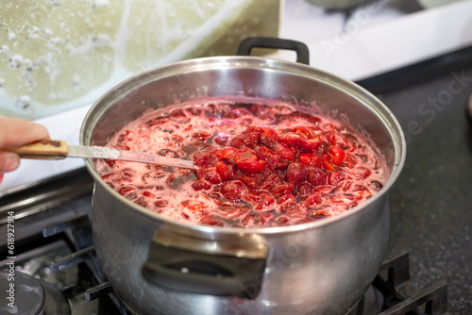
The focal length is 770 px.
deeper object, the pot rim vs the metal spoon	the pot rim
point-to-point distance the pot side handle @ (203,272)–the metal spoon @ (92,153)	135 mm
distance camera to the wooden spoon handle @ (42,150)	580 mm
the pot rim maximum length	309 mm
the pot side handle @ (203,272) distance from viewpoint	550 mm
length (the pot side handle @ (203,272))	84 mm
